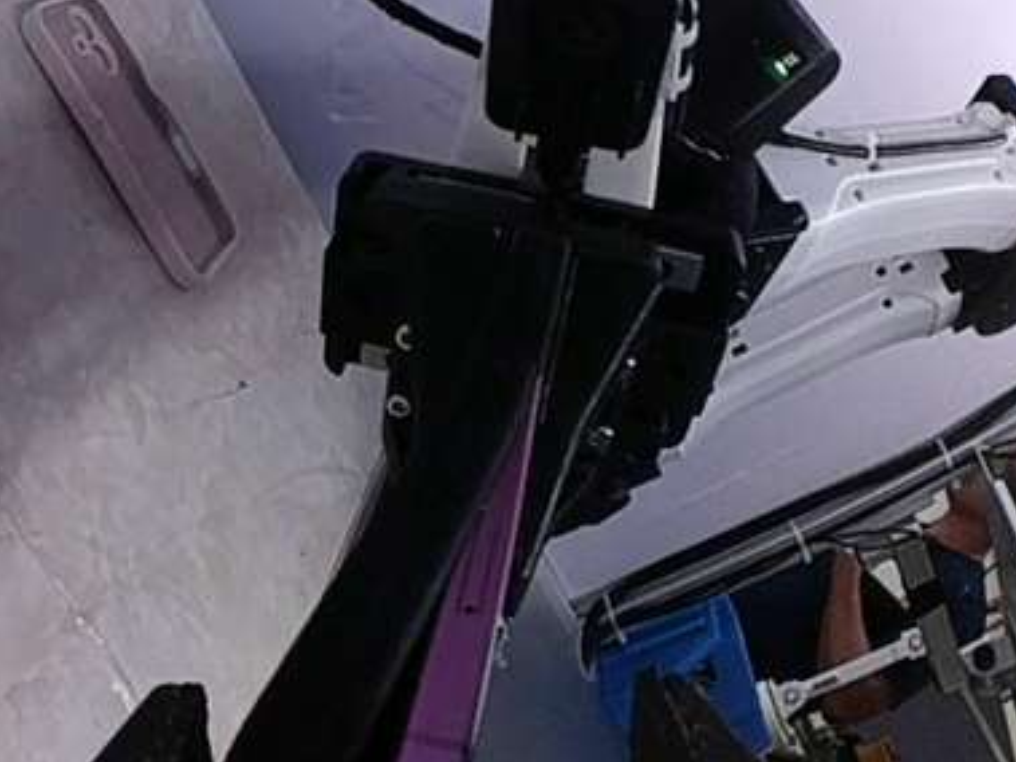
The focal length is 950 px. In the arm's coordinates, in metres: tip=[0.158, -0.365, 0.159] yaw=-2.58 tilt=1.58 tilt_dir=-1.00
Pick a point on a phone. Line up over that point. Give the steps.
Phone: at (462, 629)
Going straight down, the gripper lands at: (421, 722)
Error right in the picture ≈ -0.005 m, after correcting for the viewing angle (in raw pixels, the point is right of the landing spot)
Error up in the picture ≈ 0.008 m
Picture right, in the arm's axes = (cos(yaw), sin(yaw)) = (cos(-2.58), sin(-2.58)) = (-0.846, -0.533)
Picture up, in the arm's axes = (-sin(yaw), cos(yaw)) = (0.533, -0.846)
Move = error right × picture right + error up × picture up = -0.005 × (-0.846, -0.533) + 0.008 × (0.533, -0.846) = (0.008, -0.004) m
Target = tip + move = (0.158, -0.365) + (0.008, -0.004) = (0.166, -0.369) m
Distance to move = √(0.008² + (-0.004)²) = 0.009 m
Lined up before moving (within 0.02 m)? 0.009 < 0.02, so yes
